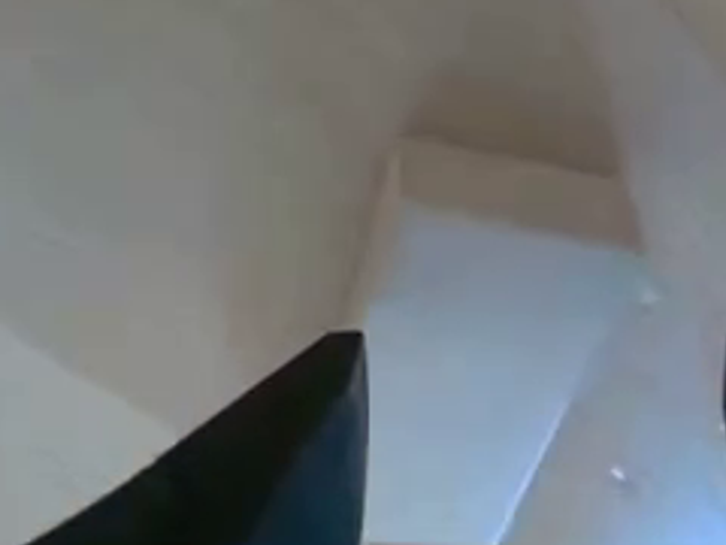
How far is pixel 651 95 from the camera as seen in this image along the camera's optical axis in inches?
4.21

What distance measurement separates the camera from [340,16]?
0.338 feet

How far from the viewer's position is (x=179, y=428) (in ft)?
0.49

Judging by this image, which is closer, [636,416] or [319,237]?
[319,237]

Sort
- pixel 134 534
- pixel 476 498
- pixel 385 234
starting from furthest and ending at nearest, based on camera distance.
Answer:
pixel 476 498, pixel 385 234, pixel 134 534

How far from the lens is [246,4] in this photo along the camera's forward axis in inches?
4.03

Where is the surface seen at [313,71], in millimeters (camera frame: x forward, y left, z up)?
(107, 5, 22)

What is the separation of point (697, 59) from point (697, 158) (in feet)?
0.04

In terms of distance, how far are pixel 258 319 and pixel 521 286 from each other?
0.04m

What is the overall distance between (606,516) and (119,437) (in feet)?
0.26

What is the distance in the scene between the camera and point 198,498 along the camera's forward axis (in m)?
0.07

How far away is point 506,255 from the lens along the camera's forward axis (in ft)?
0.36

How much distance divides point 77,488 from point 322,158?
0.07 m

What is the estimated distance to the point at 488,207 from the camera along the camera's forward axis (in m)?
0.11

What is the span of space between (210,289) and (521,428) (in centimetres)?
4.4

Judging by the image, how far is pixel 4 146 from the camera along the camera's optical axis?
116mm

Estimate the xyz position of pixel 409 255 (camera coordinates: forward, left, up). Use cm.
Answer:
(11.0, -0.5, 0.2)

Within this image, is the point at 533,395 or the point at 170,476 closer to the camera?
the point at 170,476

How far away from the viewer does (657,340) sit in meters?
0.13

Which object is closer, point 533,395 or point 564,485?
point 533,395

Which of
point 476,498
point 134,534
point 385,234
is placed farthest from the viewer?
point 476,498

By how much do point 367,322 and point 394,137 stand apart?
0.072 feet

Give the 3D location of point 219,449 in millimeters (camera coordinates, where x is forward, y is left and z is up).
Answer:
(78, 11, -13)
